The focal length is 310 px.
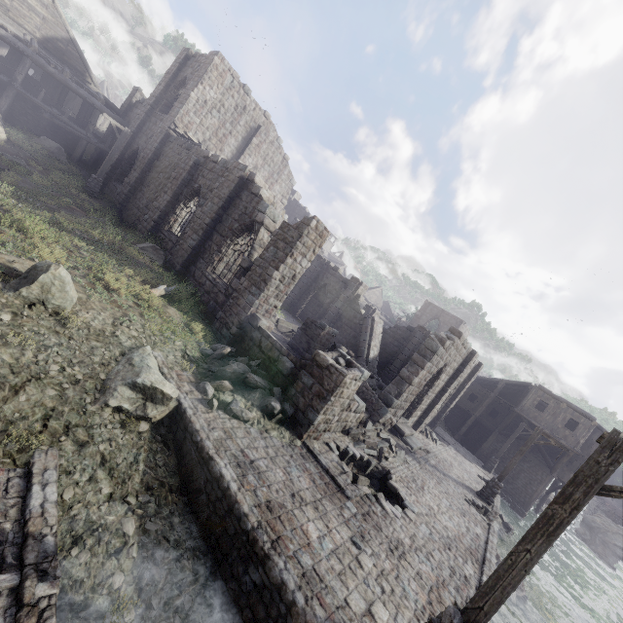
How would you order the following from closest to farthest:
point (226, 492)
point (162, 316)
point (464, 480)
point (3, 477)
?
1. point (3, 477)
2. point (226, 492)
3. point (162, 316)
4. point (464, 480)

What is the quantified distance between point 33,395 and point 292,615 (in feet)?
17.4

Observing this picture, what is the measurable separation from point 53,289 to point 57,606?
540 cm

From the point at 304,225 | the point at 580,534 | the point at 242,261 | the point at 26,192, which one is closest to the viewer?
the point at 304,225

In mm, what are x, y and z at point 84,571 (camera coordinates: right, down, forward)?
(-3127, 3582, 4285)

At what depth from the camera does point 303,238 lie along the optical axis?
11.6 m

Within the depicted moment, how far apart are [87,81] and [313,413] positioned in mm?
29772

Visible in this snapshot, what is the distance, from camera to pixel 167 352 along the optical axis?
343 inches

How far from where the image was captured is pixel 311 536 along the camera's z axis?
19.9 ft

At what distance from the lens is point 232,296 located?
12445 mm

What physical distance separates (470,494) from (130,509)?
16.4m

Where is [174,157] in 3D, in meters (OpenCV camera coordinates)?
(-8.45, -9.53, 19.25)

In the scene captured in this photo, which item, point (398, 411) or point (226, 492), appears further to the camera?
point (398, 411)

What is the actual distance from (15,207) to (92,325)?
619 centimetres

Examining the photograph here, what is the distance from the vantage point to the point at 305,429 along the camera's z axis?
916 cm

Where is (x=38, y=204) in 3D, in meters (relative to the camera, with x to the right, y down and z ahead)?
(-11.72, -4.58, 13.38)

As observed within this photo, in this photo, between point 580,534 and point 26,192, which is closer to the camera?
point 26,192

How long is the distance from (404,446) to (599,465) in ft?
41.4

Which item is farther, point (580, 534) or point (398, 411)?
point (580, 534)

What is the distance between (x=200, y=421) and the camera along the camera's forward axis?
6855 millimetres

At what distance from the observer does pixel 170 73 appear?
74.5ft

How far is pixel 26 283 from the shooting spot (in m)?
6.30

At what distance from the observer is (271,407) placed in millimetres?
8773
